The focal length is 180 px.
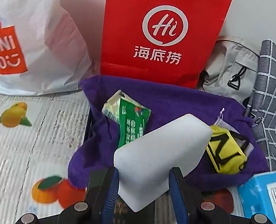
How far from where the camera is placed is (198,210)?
0.067 meters

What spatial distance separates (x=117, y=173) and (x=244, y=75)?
0.409 m

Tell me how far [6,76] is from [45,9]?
0.148 meters

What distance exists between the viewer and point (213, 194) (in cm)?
26.2

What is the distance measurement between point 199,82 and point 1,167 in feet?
1.645

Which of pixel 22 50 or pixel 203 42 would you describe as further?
pixel 203 42

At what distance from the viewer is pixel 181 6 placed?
278 mm

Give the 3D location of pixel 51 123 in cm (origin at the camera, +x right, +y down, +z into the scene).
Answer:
(-15.5, 1.9, 29.8)

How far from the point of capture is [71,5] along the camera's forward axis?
1.168ft

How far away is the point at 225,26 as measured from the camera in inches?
16.45

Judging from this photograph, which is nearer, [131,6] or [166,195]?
[166,195]

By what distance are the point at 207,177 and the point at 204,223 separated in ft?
0.666

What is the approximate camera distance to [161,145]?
0.393 feet

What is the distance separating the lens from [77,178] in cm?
21.8

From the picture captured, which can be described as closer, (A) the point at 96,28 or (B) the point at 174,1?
(B) the point at 174,1

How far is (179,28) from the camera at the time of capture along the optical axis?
1.018 feet

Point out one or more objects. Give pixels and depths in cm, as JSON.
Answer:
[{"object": "green packet", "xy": [131, 125], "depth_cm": 29.0}, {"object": "red paper bag", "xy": [161, 22], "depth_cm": 30.3}, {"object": "purple cloth", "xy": [175, 104], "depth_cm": 38.6}, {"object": "white sponge block", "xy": [161, 155], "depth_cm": 11.4}]

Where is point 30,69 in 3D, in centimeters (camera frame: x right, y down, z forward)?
(-18.1, -7.5, 26.1)
